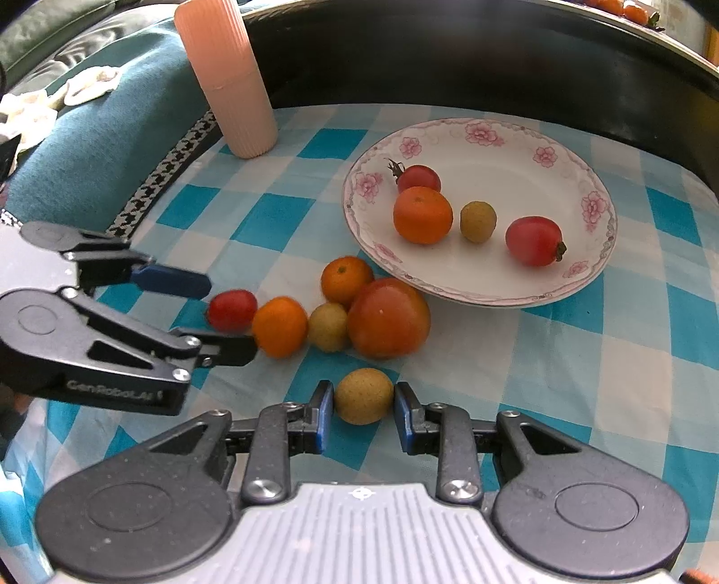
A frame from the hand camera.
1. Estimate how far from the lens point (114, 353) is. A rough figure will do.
It's 4 inches away.
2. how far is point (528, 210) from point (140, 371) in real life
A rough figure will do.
Roughly 9 inches in a straight line.
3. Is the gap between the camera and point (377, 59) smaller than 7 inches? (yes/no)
no
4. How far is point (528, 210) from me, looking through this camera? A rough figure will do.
Roughly 8 inches.
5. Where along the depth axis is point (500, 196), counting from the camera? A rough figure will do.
Depth: 9 inches.
